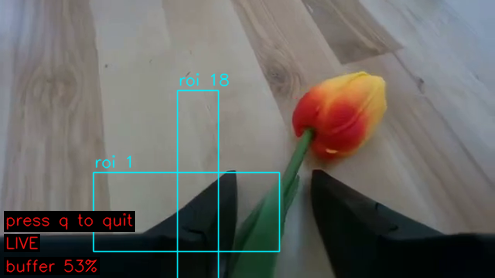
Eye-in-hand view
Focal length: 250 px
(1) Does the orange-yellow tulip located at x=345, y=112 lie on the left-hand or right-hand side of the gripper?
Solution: right
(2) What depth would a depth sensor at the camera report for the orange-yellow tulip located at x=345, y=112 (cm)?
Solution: 9.1
